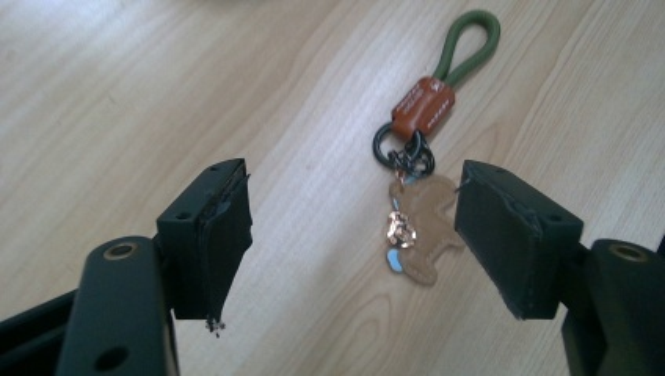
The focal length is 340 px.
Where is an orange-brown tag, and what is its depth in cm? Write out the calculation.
Location: (424, 107)
Endpoints: (399, 135), (444, 84)
Span in pixels = √((444 − 399)² + (135 − 84)²) = 68 px
Physical span ≈ 3.9 cm
Distance from the camera = focal length × physical span ÷ span in pixels = 340 × 3.9 ÷ 68 = 19.5 cm
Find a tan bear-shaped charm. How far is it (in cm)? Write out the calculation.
Location: (424, 199)
Endpoints: (425, 179), (425, 284)
Span in pixels = 284 − 179 = 105 px
Physical span ≈ 5.5 cm
Distance from the camera = focal length × physical span ÷ span in pixels = 340 × 5.5 ÷ 105 = 17.8 cm
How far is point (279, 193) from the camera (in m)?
0.195
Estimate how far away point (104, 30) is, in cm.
23.8
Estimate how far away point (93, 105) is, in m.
0.220
